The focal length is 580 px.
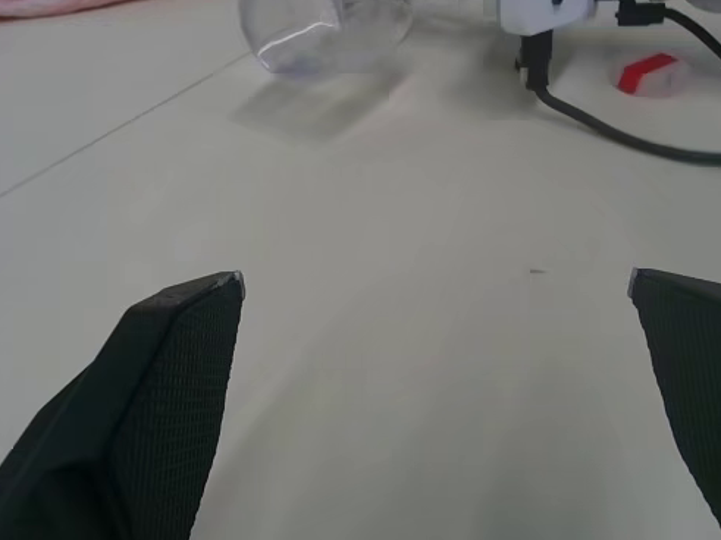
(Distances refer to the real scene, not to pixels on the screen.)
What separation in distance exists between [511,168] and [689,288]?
19.2cm

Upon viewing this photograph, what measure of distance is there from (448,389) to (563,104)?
0.581 feet

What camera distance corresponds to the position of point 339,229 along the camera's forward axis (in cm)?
24.4

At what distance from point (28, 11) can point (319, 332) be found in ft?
1.243

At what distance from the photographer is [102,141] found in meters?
0.303

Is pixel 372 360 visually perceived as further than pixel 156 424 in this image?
Yes

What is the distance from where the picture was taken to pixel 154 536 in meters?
0.069

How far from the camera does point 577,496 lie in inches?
6.10

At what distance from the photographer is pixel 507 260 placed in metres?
0.225

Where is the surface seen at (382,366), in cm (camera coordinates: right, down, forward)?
(0.7, 3.2, 19.3)

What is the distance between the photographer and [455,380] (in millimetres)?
187

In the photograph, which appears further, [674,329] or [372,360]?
[372,360]

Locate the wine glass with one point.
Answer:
[331,15]

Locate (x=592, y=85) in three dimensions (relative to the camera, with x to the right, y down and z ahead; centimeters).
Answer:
(13.1, -10.4, 31.5)

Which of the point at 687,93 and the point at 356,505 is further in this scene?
the point at 687,93

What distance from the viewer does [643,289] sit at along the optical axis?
0.328ft

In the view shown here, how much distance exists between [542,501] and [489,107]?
0.700 feet

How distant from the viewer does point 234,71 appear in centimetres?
35.3
